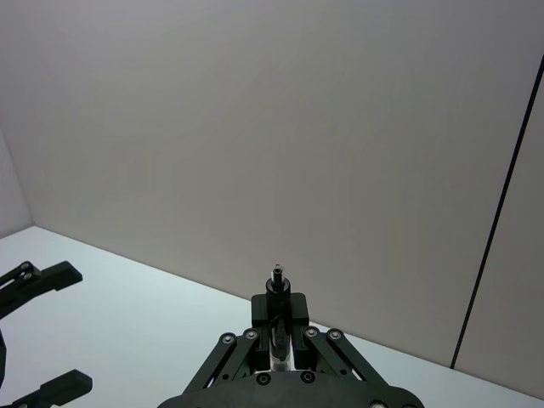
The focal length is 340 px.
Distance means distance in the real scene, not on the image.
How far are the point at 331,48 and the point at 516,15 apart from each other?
16.9cm

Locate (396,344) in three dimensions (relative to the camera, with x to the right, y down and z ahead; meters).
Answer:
(0.186, 0.206, 0.489)

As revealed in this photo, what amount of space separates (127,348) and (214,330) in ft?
0.428

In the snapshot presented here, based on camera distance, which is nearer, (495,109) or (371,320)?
(495,109)

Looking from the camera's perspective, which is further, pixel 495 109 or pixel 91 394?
pixel 91 394

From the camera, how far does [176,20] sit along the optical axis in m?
0.449

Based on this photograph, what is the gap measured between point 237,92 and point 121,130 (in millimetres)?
247

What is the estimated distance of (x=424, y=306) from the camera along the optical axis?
446 mm

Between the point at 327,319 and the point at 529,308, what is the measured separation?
262mm

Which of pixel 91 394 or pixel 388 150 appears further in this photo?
pixel 91 394

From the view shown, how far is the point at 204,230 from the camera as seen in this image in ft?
1.895

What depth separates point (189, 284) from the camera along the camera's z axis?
2.050 ft

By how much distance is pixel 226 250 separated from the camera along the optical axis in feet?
1.873

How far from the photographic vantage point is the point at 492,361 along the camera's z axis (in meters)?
0.432

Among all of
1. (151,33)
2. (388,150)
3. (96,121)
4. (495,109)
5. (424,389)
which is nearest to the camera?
(495,109)

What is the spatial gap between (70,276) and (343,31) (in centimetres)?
35.0

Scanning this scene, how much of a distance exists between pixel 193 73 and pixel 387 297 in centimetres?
41.6

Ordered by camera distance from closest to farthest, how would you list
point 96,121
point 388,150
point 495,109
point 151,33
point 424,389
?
point 495,109 < point 388,150 < point 424,389 < point 151,33 < point 96,121

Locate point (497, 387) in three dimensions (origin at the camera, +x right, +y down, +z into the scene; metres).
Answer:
(0.298, 0.239, 0.434)

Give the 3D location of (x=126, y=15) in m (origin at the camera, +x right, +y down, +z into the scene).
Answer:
(-0.208, -0.274, 0.481)

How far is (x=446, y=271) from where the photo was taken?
413mm

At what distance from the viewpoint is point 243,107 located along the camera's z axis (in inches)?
17.85

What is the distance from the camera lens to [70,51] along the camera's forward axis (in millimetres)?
557
